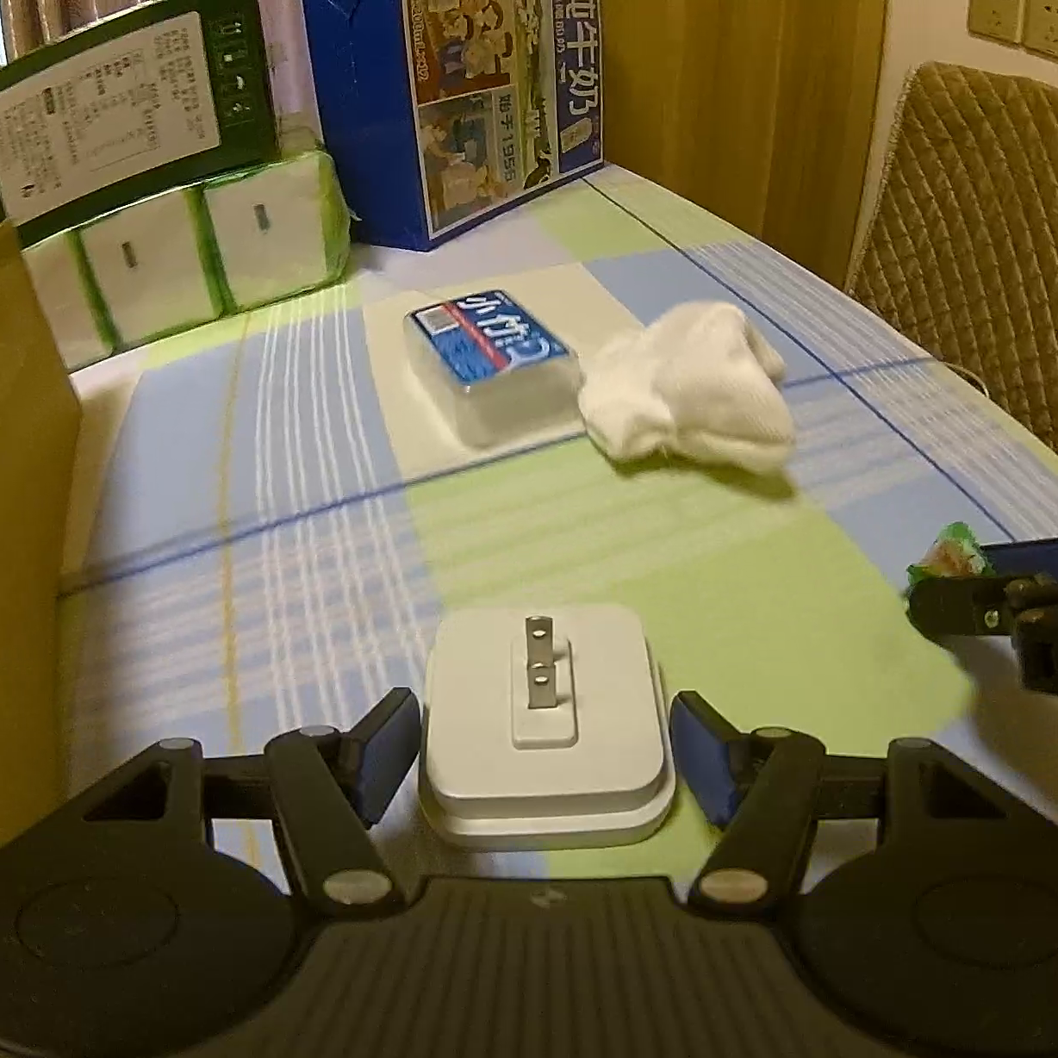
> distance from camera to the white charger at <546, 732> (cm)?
approximately 13.5 cm
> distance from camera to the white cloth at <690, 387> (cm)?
approximately 22.2 cm
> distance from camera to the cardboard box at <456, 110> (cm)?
approximately 37.2 cm
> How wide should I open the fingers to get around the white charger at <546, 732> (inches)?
approximately 2.1 in
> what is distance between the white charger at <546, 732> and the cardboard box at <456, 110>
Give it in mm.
approximately 424 mm
